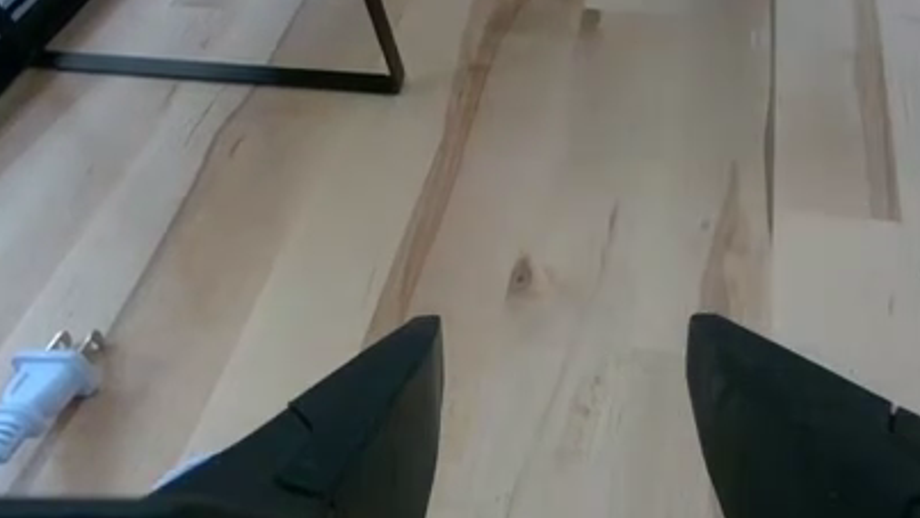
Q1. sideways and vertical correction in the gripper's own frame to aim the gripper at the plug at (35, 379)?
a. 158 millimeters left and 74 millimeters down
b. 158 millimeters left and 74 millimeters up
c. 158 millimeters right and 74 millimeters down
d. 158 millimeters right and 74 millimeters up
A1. a.

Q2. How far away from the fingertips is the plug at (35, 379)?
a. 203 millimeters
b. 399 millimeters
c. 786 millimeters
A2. a.

